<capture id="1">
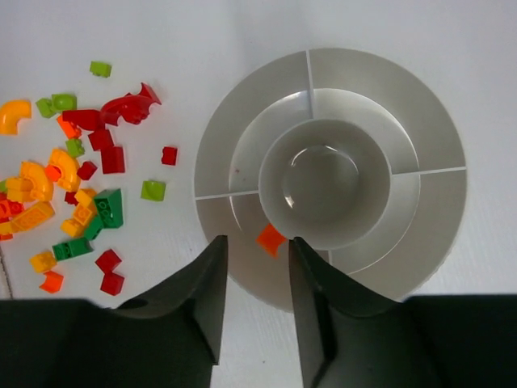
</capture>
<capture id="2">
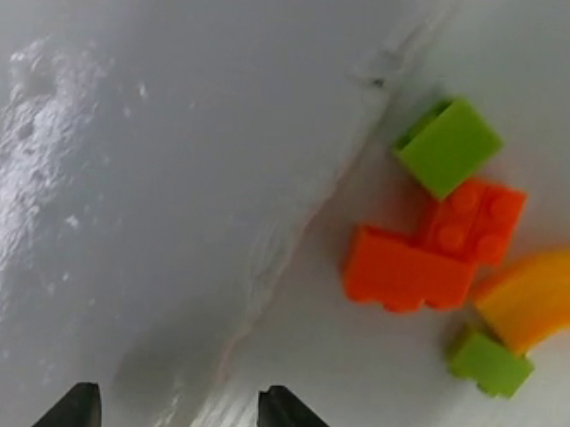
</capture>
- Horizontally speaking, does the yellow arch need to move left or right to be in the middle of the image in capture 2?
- left
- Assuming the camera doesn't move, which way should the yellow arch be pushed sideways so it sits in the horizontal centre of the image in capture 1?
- right
